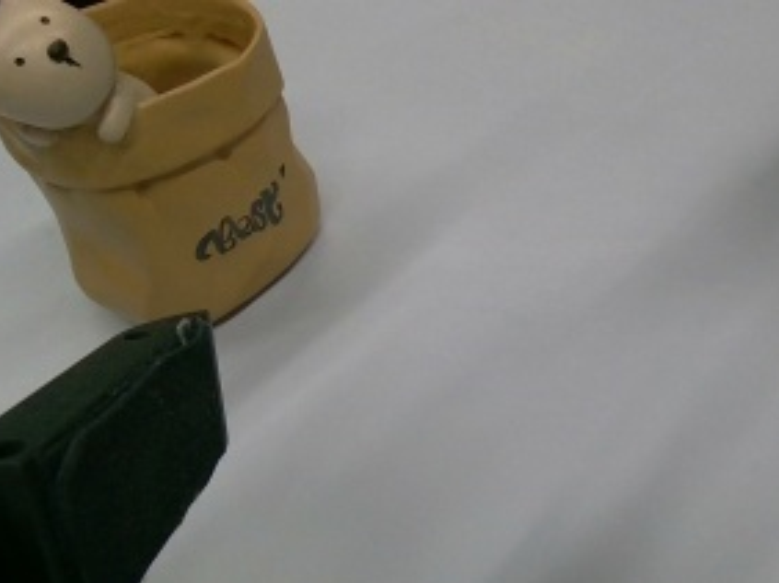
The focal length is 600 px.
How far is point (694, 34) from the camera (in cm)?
31.2
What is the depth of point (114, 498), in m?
0.063
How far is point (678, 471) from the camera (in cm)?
16.8
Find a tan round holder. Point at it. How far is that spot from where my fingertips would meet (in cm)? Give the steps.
Where the fingertips would meet: at (526, 342), depth ~ 11.2 cm
Tan round holder: at (186, 203), depth ~ 16.7 cm
Ahead = object depth - fingertip depth = 16.7 - 11.2 = 5.5 cm
Right of the fingertips ~ -9.0 cm
Down from the fingertips ~ -3.8 cm
Total distance = sqrt(ahead**2 + right**2 + down**2) = sqrt(5.5**2 + (-9.0)**2 + (-3.8)**2) = 11.2 cm
